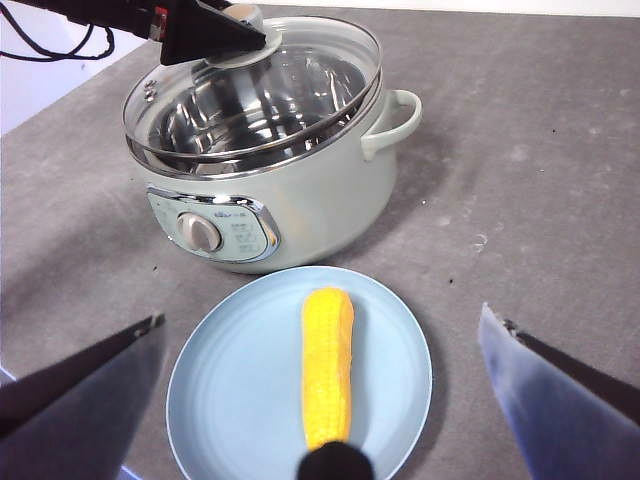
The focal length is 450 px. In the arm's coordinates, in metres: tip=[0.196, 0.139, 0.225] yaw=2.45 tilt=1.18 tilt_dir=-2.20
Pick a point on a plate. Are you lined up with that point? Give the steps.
Plate: at (234, 410)
Going straight down, the gripper lands: below the image
Gap right in the image ~ -0.101 m
Gap up in the image ~ 0.078 m
Image right, in the arm's axes = (cos(yaw), sin(yaw)) = (cos(2.45), sin(2.45)) = (-0.770, 0.638)
Image up, in the arm's axes = (-sin(yaw), cos(yaw)) = (-0.638, -0.770)
Move = gap right * image right + gap up * image up = -0.101 * (-0.770, 0.638) + 0.078 * (-0.638, -0.770) = (0.028, -0.124) m
New position = tip + move = (0.196, 0.139) + (0.028, -0.124) = (0.224, 0.015) m
Distance to move = sqrt(0.028**2 + (-0.124)**2) = 0.127 m
Lined up (within 0.02 m)? 0.127 >= 0.02, so no
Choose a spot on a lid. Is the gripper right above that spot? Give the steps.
Lid: at (196, 112)
Going straight down, the gripper lands: below the image
Gap right in the image ~ -0.152 m
Gap up in the image ~ 0.348 m
Image right, in the arm's axes = (cos(yaw), sin(yaw)) = (cos(2.45), sin(2.45)) = (-0.770, 0.638)
Image up, in the arm's axes = (-sin(yaw), cos(yaw)) = (-0.638, -0.770)
Move = gap right * image right + gap up * image up = -0.152 * (-0.770, 0.638) + 0.348 * (-0.638, -0.770) = (-0.105, -0.365) m
New position = tip + move = (0.196, 0.139) + (-0.105, -0.365) = (0.091, -0.226) m
Distance to move = sqrt((-0.105)**2 + (-0.365)**2) = 0.380 m
Lined up (within 0.02 m)? 0.380 >= 0.02, so no
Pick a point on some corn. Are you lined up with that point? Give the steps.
Corn: at (327, 310)
Going straight down, the gripper lands: below the image
Gap right in the image ~ -0.025 m
Gap up in the image ~ 0.137 m
Image right, in the arm's axes = (cos(yaw), sin(yaw)) = (cos(2.45), sin(2.45)) = (-0.770, 0.638)
Image up, in the arm's axes = (-sin(yaw), cos(yaw)) = (-0.638, -0.770)
Move = gap right * image right + gap up * image up = -0.025 * (-0.770, 0.638) + 0.137 * (-0.638, -0.770) = (-0.068, -0.121) m
New position = tip + move = (0.196, 0.139) + (-0.068, -0.121) = (0.128, 0.018) m
Distance to move = sqrt((-0.068)**2 + (-0.121)**2) = 0.139 m
Lined up (within 0.02 m)? 0.139 >= 0.02, so no
